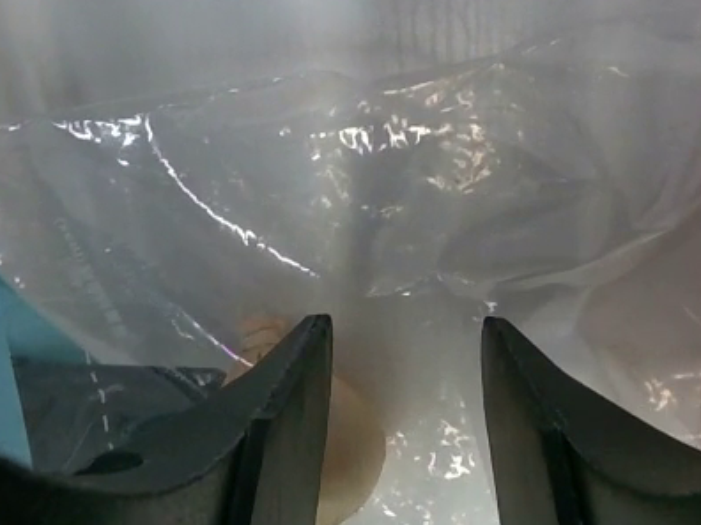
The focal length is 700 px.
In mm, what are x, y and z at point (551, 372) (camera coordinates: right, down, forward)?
(31, 17, 105)

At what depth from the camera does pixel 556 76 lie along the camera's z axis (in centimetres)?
12.5

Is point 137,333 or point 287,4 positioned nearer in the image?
point 287,4

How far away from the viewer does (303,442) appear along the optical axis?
4.28 inches

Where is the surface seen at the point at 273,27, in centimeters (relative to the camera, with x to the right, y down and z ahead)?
(-1.6, -5.0, 14.8)

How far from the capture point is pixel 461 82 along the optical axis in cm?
13.4

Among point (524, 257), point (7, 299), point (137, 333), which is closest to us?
point (524, 257)

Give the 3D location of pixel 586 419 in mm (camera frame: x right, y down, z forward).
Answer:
(30, 20, 86)

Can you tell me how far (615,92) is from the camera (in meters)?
0.121

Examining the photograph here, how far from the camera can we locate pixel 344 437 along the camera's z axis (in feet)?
0.562

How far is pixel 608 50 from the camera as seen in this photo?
119mm

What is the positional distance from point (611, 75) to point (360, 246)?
6.7 centimetres

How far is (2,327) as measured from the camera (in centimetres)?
16.1

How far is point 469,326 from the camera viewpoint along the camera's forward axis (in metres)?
0.157

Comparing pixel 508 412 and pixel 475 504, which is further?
pixel 475 504

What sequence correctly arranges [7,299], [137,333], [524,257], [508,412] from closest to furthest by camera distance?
1. [508,412]
2. [524,257]
3. [7,299]
4. [137,333]

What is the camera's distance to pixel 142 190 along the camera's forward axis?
0.591 ft

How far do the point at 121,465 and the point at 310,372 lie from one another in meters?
0.046

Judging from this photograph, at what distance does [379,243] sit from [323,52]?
43 mm

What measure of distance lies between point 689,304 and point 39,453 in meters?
0.155

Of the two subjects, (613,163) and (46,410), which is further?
(46,410)

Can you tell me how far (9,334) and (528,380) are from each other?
12.0 centimetres

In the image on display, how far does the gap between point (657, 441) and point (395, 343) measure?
9.3 cm
